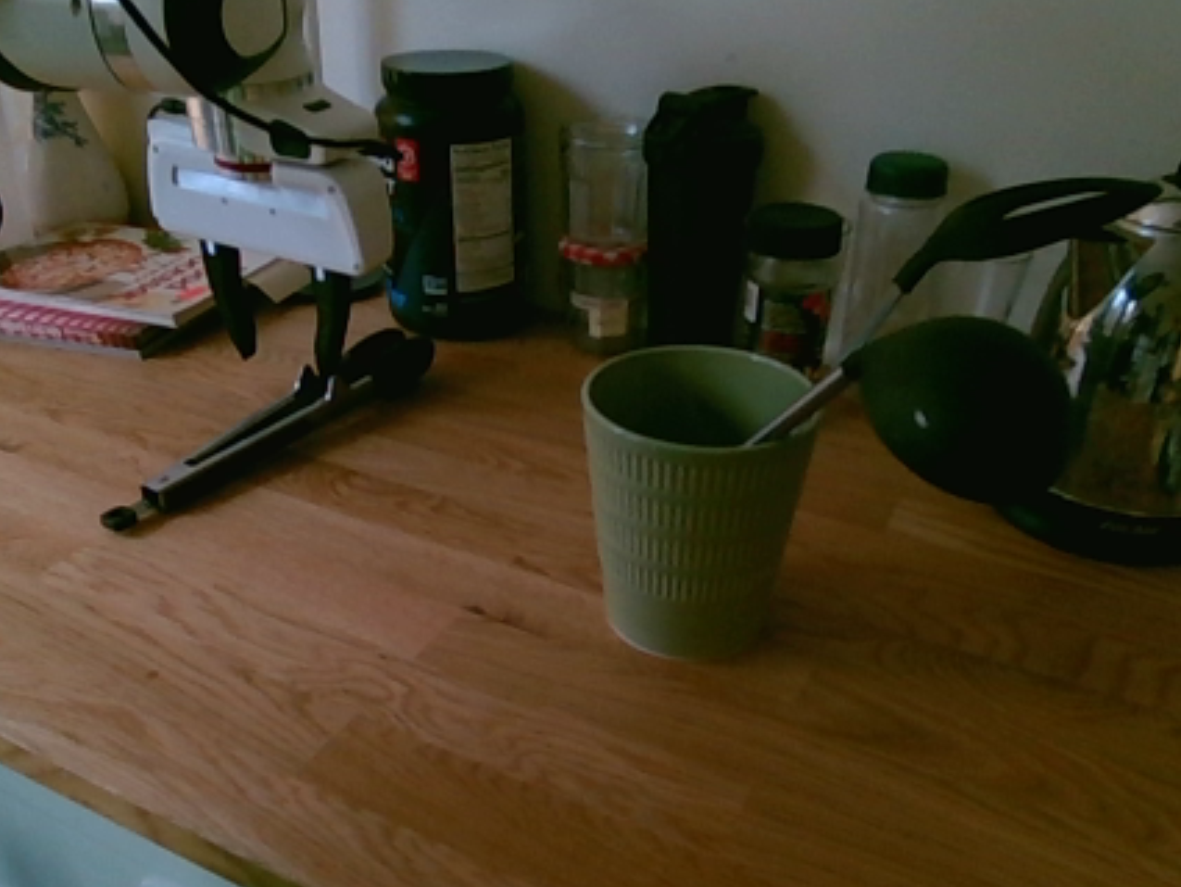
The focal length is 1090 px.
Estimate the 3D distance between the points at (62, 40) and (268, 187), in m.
0.17
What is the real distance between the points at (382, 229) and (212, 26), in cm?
17.8
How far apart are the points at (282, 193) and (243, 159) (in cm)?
3.3
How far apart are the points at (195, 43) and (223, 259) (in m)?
0.23
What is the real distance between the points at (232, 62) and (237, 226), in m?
0.17
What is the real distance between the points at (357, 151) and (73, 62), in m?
0.18
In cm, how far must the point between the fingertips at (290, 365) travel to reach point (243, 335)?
4.5
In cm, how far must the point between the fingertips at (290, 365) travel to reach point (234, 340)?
4.8
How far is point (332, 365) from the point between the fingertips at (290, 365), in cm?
5.2
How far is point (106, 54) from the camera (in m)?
0.61
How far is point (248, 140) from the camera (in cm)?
71.4
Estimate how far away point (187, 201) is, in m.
0.80
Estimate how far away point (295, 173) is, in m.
0.72
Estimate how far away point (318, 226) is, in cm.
74.8
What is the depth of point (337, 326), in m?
0.81
